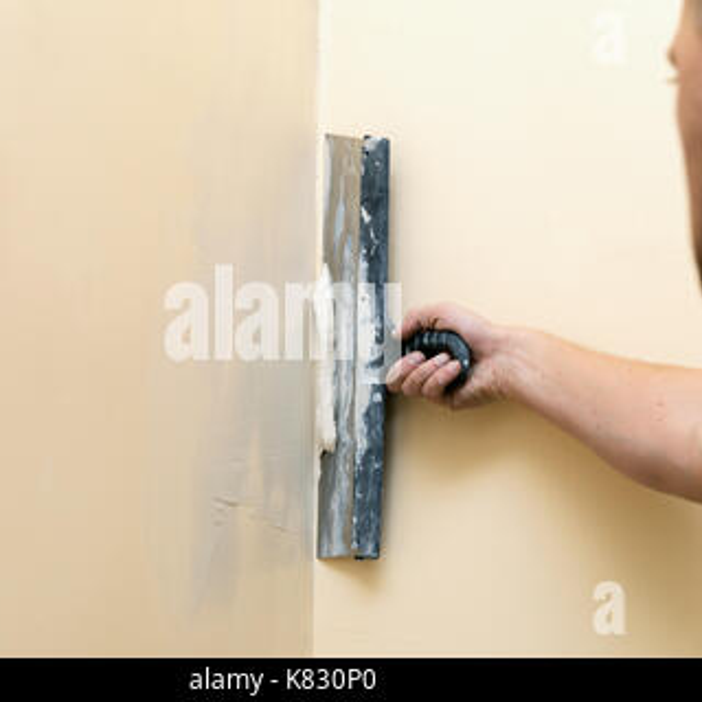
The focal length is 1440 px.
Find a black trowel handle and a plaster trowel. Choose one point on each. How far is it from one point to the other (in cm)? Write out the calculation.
Black trowel handle: pixel (439, 347), depth: about 135.8 cm
Plaster trowel: pixel (358, 347), depth: about 141.3 cm
Offset in the image plane: about 7.3 cm
Depth offset = 141.3 - 135.8 = 5.5 cm
Total distance = sqrt(offset in the image plane^2 + depth offset^2) = sqrt(7.3^2 + 5.5^2) = 9.1 cm
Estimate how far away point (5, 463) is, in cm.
118.7
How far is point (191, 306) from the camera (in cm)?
134.5
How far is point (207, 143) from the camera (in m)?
1.369
